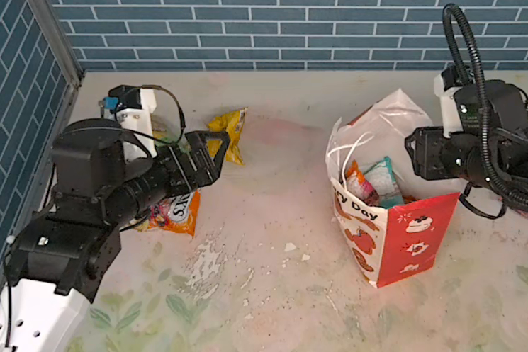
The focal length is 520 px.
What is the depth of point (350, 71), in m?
1.291
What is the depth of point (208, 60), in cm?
127.7
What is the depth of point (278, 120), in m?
1.171
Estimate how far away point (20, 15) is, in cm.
107.4
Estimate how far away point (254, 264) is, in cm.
93.8
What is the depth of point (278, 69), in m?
1.289
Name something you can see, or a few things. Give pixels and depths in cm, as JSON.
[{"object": "teal pink snack packet", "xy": [379, 183], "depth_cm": 96.8}]
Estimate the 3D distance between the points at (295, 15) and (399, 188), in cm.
45.6
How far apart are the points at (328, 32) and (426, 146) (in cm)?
59.2
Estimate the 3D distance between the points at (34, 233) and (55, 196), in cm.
4.1
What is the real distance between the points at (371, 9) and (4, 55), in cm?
74.4
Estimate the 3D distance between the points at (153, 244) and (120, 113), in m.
0.421
